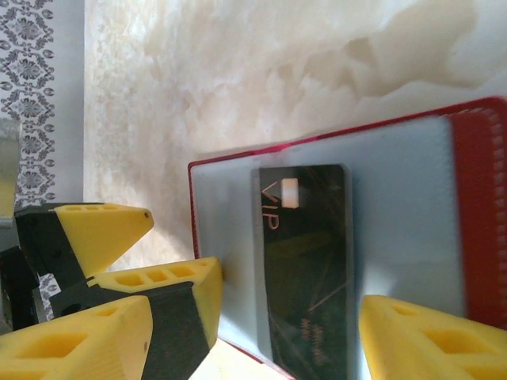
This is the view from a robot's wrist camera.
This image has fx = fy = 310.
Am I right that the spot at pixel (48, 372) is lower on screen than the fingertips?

yes

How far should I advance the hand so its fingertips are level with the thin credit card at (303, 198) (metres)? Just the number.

0.033

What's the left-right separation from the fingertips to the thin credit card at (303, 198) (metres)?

right 0.018

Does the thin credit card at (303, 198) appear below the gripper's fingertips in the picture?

no

